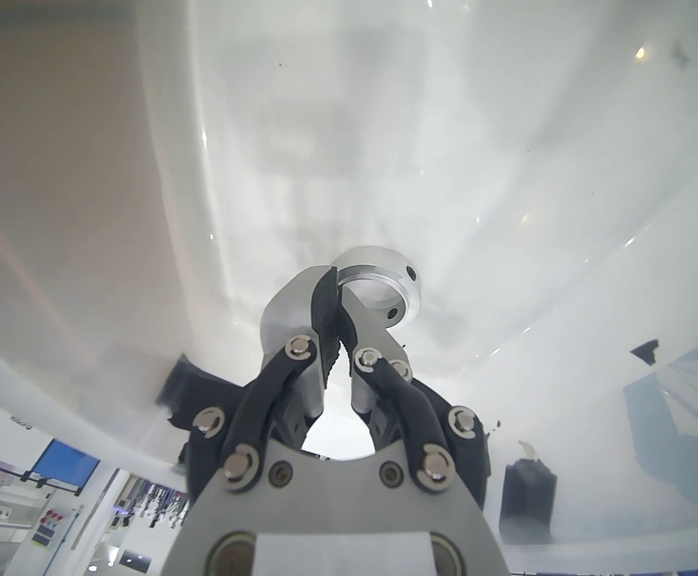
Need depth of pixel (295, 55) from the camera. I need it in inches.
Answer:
Around 3.1 in.
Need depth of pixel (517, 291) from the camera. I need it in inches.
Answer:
Around 4.9 in.
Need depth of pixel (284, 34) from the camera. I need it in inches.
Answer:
Around 3.0 in.
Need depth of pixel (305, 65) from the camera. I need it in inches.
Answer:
Around 3.2 in.
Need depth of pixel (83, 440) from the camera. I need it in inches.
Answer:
Around 4.3 in.
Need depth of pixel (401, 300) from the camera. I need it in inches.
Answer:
Around 5.3 in.
